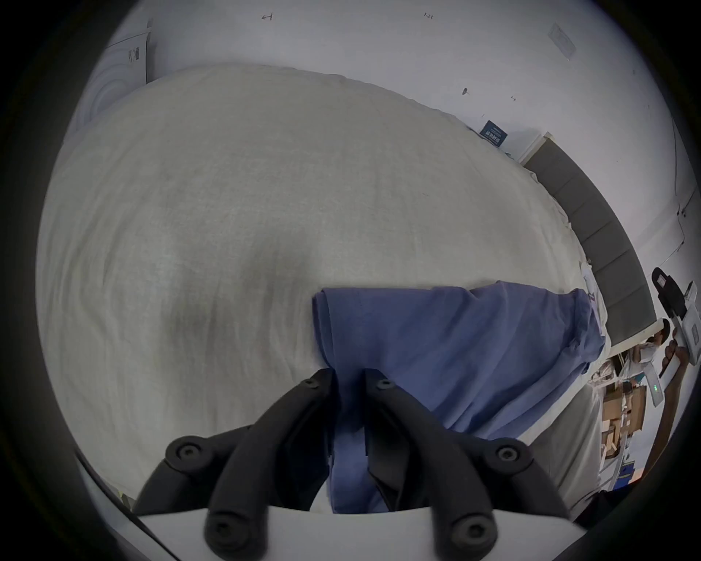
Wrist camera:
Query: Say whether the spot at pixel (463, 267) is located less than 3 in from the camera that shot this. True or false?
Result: False.
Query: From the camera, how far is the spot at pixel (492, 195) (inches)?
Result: From the viewpoint of this photo, the spot at pixel (492, 195) is 13.1 in away.
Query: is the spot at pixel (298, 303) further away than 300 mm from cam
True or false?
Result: False.
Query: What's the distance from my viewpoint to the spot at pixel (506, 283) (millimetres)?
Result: In this image, the depth of the spot at pixel (506, 283) is roughly 196 mm.
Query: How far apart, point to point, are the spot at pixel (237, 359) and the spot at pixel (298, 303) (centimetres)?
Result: distance from the spot at pixel (237, 359) to the spot at pixel (298, 303) is roughly 5.2 cm
